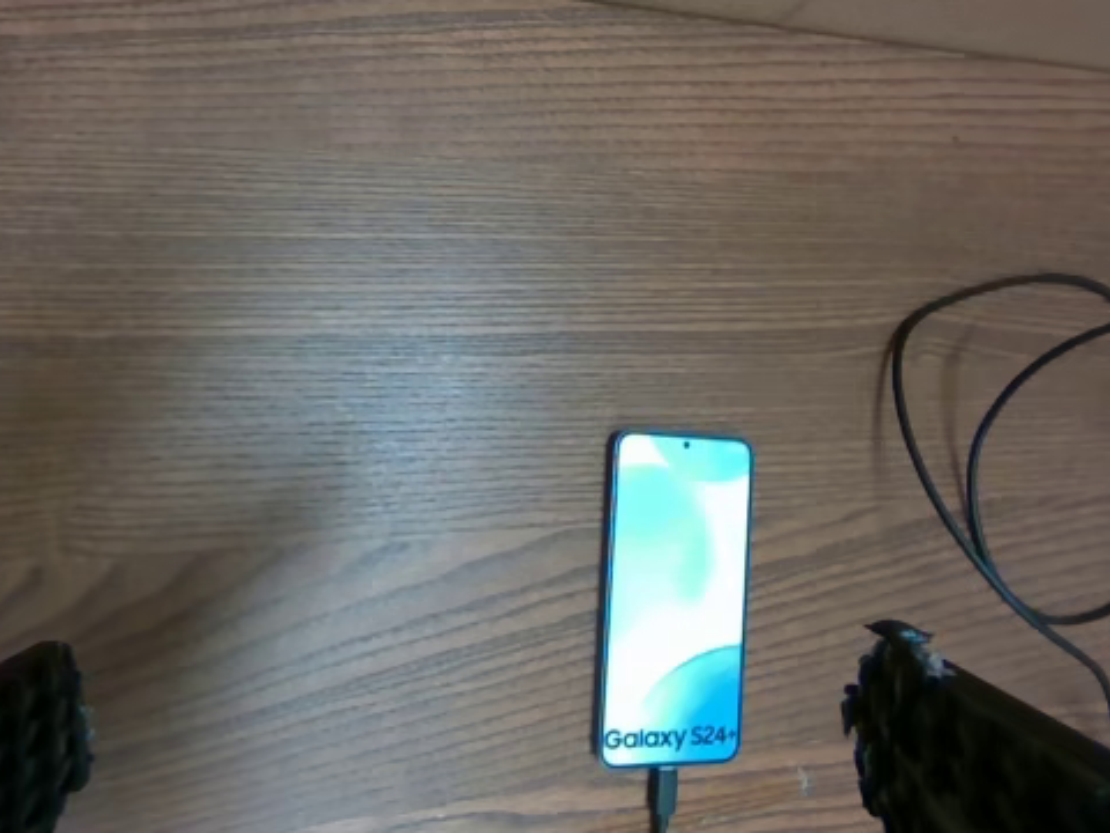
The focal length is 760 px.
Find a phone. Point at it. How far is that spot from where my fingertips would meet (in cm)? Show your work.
Where the fingertips would meet: at (440, 684), depth ≈ 9.5 cm
Phone: at (681, 498), depth ≈ 35.9 cm
Forward = object depth - fingertip depth = 35.9 - 9.5 = 26.4 cm
Right of the fingertips ≈ 11.2 cm
Down from the fingertips ≈ 0.5 cm
Total distance = sqrt(forward^2 + right^2 + down^2) = sqrt(26.4^2 + 11.2^2 + 0.5^2) = 28.7 cm
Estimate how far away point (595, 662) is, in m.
0.355
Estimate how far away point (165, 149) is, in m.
0.310
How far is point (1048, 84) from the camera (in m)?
0.444
